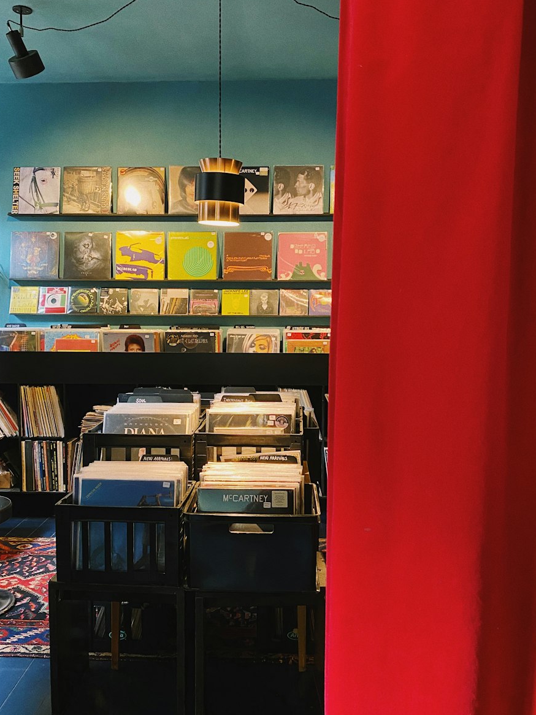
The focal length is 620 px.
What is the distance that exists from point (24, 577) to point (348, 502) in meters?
2.92

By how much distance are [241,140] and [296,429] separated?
3.11 m

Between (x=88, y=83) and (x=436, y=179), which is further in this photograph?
(x=88, y=83)

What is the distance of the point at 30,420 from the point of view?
157 inches

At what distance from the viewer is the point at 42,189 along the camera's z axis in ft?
15.8

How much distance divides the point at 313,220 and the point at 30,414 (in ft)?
8.25

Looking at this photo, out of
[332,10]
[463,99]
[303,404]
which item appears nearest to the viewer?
[463,99]

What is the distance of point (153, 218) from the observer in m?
4.83

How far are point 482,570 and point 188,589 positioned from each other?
1.35 meters

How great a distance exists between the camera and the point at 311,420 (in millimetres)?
2710

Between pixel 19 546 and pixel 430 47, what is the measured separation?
3.59 meters

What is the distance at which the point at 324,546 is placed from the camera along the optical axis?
275cm

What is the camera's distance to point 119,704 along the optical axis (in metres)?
2.00

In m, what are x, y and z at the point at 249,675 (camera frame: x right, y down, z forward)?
(-0.06, 1.11, 2.17)

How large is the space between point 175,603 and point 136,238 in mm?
3499

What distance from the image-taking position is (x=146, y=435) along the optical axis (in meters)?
2.08

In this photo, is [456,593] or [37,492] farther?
[37,492]

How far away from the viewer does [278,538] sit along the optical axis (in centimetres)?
177

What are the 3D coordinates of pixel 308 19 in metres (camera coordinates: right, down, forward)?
(0.24, -2.05, 3.75)

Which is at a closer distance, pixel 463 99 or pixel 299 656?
pixel 463 99

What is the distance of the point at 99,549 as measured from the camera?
1.83 metres

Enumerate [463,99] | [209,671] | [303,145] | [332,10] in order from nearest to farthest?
[463,99], [209,671], [332,10], [303,145]

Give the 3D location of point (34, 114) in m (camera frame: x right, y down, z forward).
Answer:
(-1.83, -1.90, 4.79)
